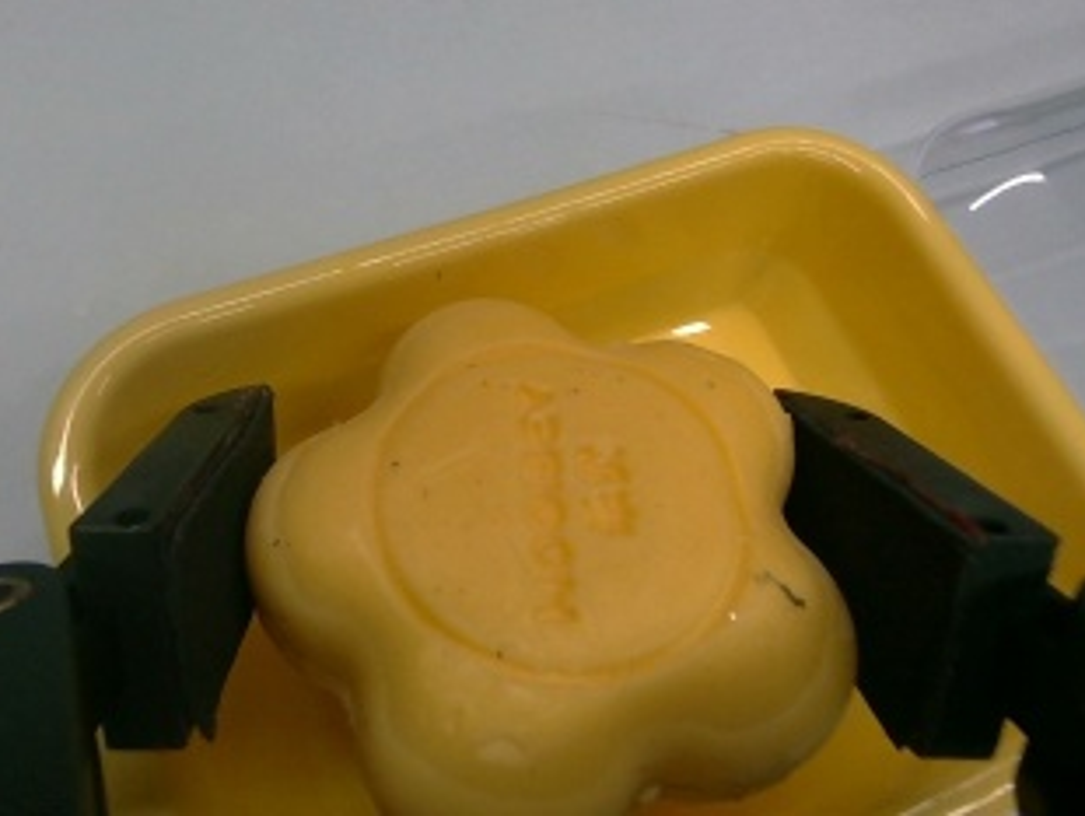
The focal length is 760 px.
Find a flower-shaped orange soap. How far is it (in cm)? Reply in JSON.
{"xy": [551, 597], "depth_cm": 6.4}
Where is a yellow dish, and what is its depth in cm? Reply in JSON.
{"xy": [761, 246], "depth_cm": 12.5}
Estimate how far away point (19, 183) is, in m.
0.145
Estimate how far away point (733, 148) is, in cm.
11.2
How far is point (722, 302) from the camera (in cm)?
13.1
